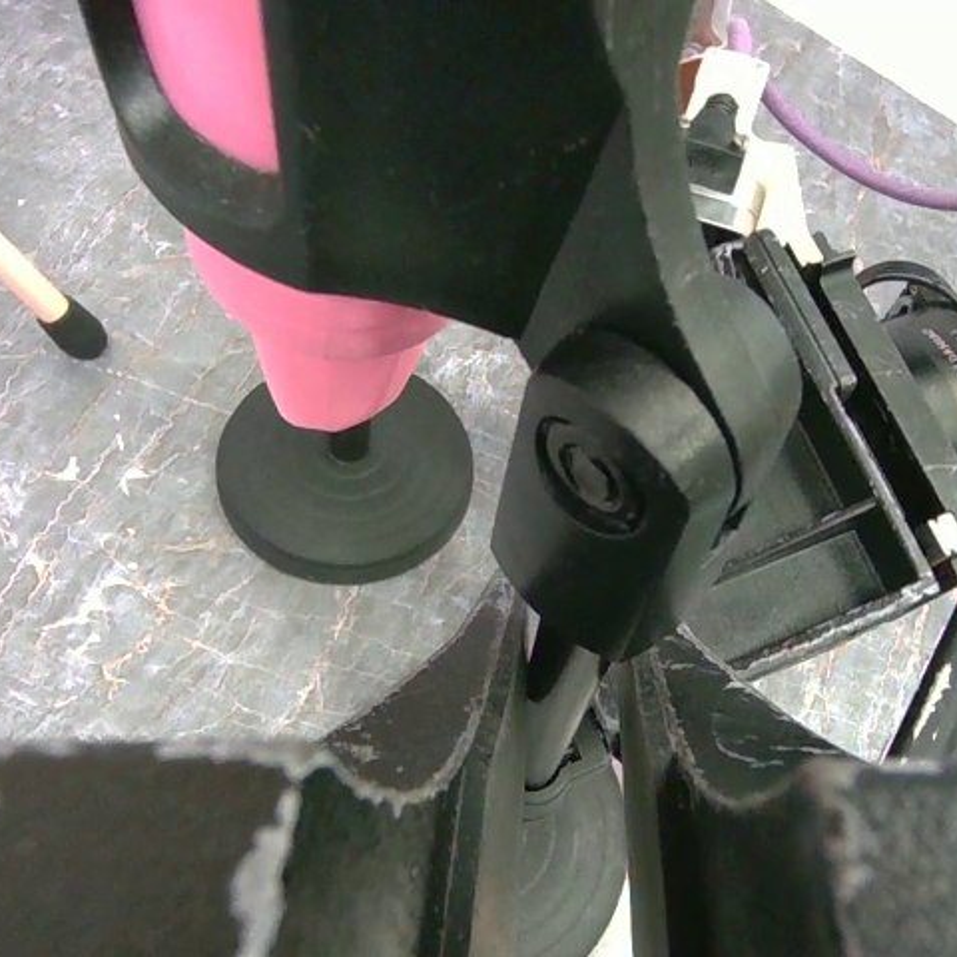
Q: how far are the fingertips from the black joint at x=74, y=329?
roughly 31.9 cm
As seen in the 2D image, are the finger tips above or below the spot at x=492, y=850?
above
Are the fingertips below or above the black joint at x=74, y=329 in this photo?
below
